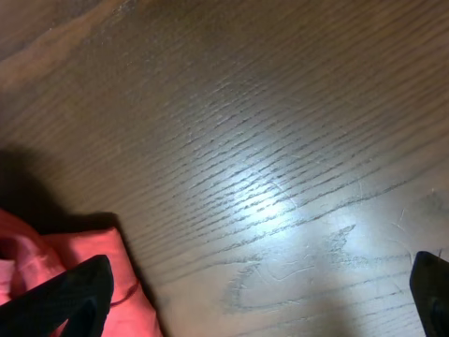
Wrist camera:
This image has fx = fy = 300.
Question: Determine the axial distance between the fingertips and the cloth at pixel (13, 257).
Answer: It's 76 mm.

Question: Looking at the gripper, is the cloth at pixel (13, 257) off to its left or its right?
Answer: Left.

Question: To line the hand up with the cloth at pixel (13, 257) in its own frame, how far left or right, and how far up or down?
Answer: The gripper should go 155 mm to the left and 60 mm down.

